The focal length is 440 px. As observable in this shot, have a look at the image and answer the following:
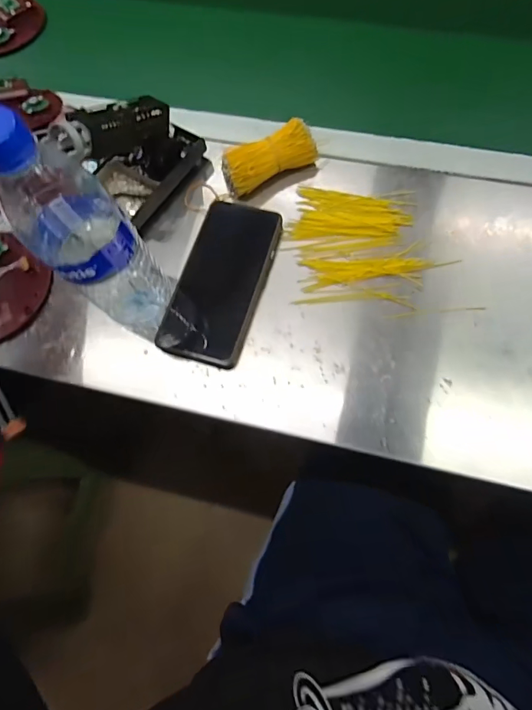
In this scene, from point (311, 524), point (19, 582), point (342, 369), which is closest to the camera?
point (342, 369)

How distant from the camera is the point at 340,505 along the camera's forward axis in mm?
527

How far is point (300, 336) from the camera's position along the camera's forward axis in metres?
0.407

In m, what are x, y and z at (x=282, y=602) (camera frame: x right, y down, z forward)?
(0.020, 0.259, 0.504)

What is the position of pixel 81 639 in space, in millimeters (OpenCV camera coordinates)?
(-360, 549, 959)

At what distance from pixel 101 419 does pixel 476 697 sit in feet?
2.739

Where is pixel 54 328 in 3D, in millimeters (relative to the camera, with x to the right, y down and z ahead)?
(-207, -29, 440)

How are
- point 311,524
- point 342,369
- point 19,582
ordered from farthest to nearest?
point 19,582 → point 311,524 → point 342,369

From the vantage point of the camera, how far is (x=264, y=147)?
1.405ft

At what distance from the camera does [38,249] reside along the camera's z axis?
12.67 inches

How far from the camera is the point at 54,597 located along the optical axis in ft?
3.137

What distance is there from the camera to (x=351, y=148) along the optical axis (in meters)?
0.472

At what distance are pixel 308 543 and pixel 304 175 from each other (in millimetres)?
417

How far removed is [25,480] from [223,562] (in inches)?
17.74

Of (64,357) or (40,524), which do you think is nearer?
(64,357)

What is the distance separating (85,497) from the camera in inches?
39.37

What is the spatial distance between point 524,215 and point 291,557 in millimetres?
446

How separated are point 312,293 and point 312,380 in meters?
0.086

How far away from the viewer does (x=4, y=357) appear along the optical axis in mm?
435

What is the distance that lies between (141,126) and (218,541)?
2.975 ft

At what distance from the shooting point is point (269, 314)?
414 mm

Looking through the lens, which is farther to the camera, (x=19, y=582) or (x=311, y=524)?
(x=19, y=582)
